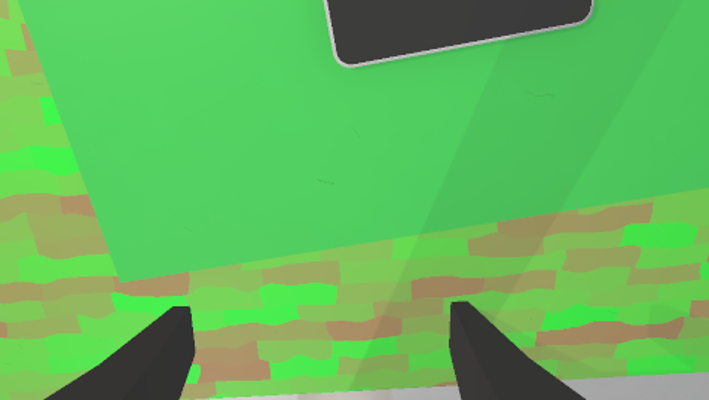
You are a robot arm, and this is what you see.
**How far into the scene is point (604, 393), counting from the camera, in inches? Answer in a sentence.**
Point (604, 393) is at a depth of 57.9 inches.

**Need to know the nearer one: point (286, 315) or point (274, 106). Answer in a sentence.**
Point (286, 315) and point (274, 106) differ in depth, and the closer of them is point (274, 106).

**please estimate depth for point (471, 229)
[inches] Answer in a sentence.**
Point (471, 229) is at a depth of 15.2 inches.

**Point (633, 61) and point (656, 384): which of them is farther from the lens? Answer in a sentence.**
Out of point (633, 61) and point (656, 384), the one further from the camera is point (656, 384).

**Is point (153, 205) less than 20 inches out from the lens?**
Yes

